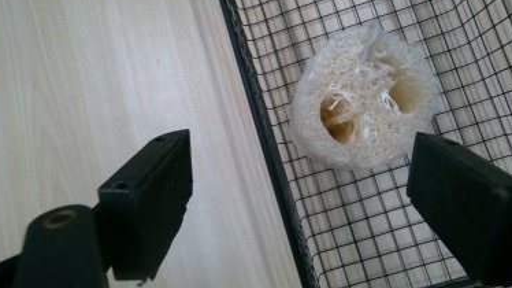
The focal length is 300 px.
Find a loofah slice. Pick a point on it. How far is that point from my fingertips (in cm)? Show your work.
Where the fingertips would meet: pixel (293, 147), depth ≈ 11.2 cm
Loofah slice: pixel (363, 107), depth ≈ 13.2 cm
Ahead = object depth − fingertip depth = 13.2 − 11.2 = 2.0 cm
Right of the fingertips ≈ 3.3 cm
Down from the fingertips ≈ -1.6 cm
Straight-line distance = √(ahead² + right² + down²) = √(2.0² + 3.3² + (-1.6)²) = 4.2 cm
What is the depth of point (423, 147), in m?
0.087
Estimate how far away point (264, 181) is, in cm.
21.2
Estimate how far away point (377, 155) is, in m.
0.133
